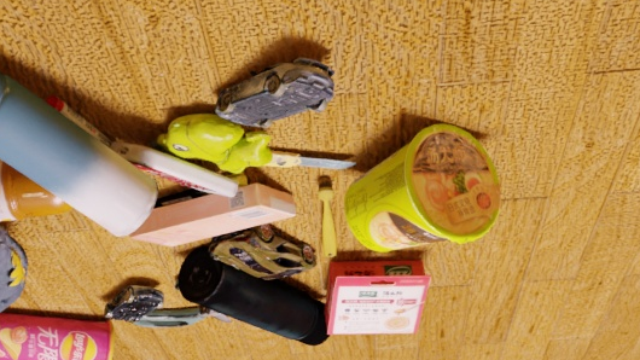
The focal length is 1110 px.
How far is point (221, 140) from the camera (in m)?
1.006
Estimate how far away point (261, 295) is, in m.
1.329
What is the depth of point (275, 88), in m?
0.928
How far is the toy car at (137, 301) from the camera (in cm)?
140.8
